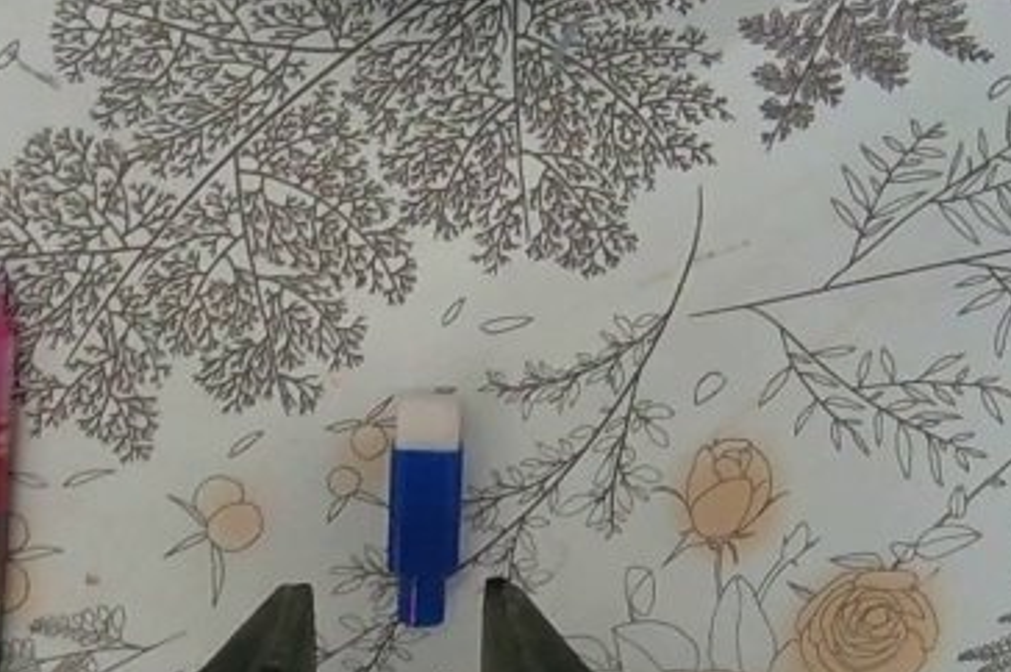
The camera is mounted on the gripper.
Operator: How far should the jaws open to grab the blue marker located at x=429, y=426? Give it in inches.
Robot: ~0.5 inches
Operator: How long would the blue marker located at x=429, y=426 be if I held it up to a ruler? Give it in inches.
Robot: ~1.7 inches
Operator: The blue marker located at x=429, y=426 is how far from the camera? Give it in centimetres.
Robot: ~19.8 centimetres
